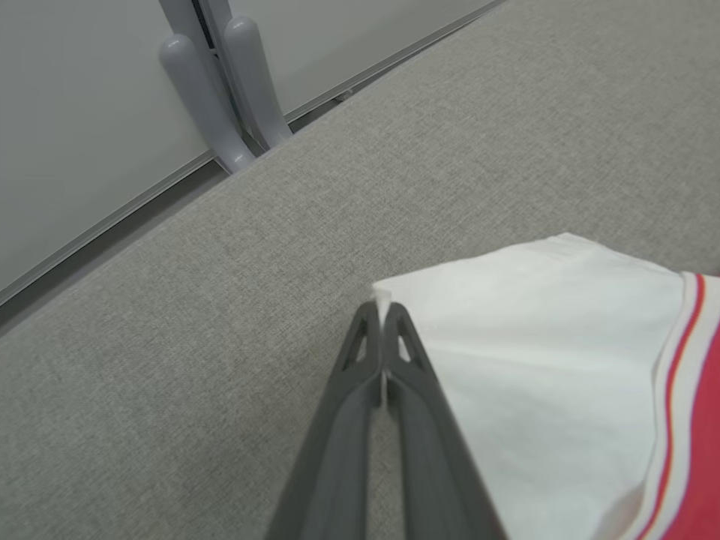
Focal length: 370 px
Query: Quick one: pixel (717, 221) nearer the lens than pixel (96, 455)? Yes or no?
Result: No.
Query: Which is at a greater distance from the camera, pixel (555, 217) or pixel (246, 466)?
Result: pixel (555, 217)
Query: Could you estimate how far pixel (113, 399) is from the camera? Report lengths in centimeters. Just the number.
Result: 15.0
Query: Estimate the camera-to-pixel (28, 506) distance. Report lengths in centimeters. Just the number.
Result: 13.4
